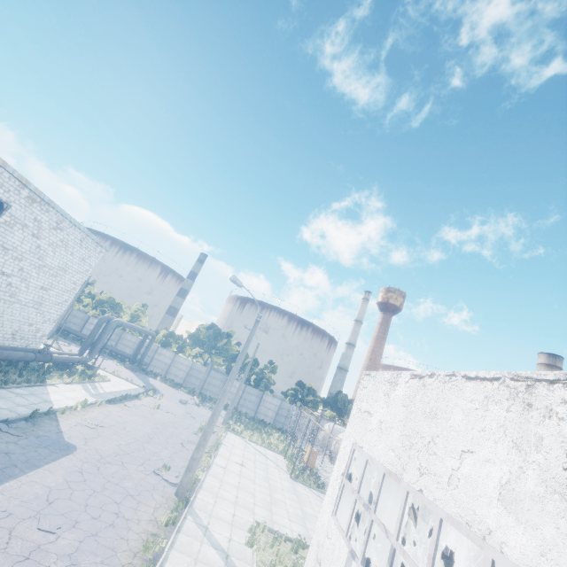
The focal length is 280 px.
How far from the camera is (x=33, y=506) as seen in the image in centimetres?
860

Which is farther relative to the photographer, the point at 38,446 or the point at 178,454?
the point at 178,454

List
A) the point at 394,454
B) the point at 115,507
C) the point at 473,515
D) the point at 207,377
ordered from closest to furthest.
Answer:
the point at 473,515 → the point at 394,454 → the point at 115,507 → the point at 207,377

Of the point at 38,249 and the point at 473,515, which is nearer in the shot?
the point at 473,515

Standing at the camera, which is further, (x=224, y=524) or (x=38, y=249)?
(x=38, y=249)

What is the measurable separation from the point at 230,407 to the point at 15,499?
2219 cm

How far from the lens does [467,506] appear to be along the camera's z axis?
5078 mm

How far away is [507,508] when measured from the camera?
4.41m

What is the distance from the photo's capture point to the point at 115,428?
16812 millimetres

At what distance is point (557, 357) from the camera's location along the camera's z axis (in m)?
78.6

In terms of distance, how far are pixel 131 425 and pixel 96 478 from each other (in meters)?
7.56

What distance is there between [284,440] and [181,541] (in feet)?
83.0

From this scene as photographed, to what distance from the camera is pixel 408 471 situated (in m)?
6.98

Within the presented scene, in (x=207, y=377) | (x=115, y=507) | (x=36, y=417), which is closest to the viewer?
(x=115, y=507)

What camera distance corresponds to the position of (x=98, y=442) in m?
14.2

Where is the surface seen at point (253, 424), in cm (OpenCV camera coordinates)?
(-368, 1752, 3516)

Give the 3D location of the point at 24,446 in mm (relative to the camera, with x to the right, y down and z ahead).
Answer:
(-10312, 6504, 11281)

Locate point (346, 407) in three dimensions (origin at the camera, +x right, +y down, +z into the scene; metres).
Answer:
(10.29, 20.22, 46.06)

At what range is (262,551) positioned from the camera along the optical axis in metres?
11.3

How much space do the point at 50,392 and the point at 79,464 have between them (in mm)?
8933

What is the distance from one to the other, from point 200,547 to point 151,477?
14.6ft

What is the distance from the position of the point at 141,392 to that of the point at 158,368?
53.1 ft

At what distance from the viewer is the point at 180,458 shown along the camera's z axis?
54.4 ft
